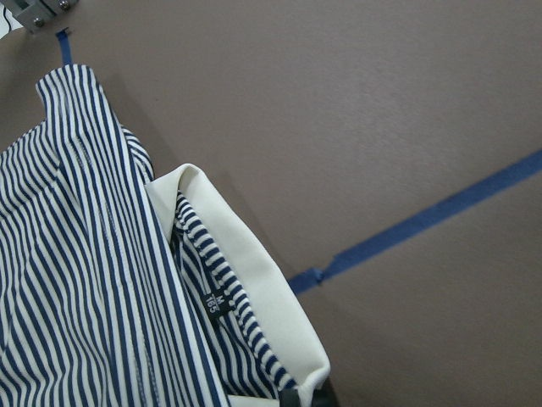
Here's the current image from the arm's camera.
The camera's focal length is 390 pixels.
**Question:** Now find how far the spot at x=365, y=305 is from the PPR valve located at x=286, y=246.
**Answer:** I don't see any PPR valve in this image.

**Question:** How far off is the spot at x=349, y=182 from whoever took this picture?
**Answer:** Approx. 8.7 inches.

